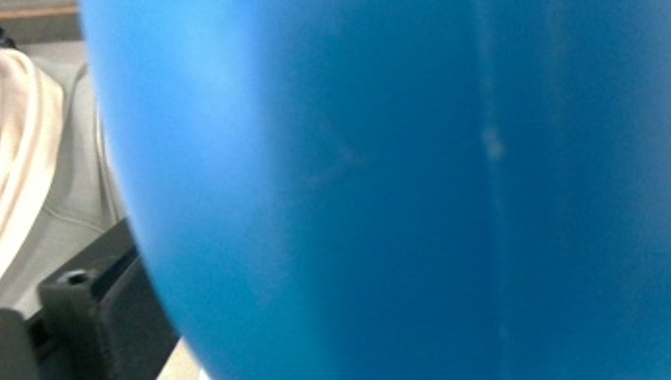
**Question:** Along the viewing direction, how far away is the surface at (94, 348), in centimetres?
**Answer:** Approximately 6.7 centimetres.

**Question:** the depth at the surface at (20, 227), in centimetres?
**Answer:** Approximately 32.3 centimetres.

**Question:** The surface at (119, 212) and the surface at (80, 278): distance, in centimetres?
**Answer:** Approximately 37.2 centimetres.

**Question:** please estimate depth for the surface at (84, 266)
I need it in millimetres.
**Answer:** Approximately 72 millimetres.

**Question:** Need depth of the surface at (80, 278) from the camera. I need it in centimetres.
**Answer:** Approximately 7.0 centimetres.

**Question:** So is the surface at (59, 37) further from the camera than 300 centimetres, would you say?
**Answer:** Nope.

